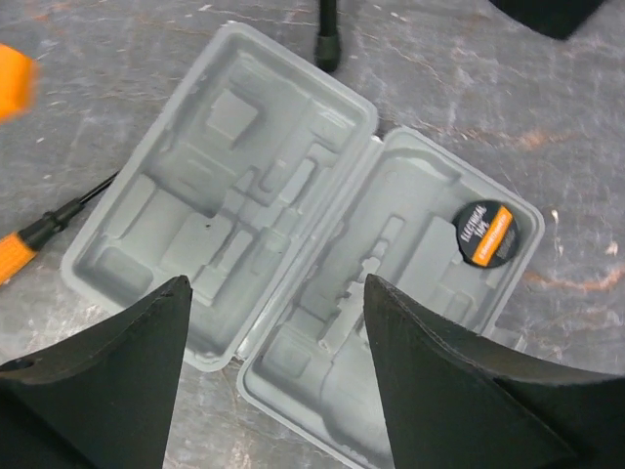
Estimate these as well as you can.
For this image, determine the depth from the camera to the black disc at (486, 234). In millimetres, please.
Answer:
About 286 millimetres.
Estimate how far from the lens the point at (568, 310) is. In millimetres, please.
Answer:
About 308 millimetres.
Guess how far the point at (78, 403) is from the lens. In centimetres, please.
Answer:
About 6.4 centimetres.
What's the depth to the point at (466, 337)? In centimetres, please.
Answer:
About 9.2 centimetres.
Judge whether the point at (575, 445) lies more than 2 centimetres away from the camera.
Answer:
Yes.
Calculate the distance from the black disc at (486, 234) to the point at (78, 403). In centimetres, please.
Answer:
About 27.0 centimetres.
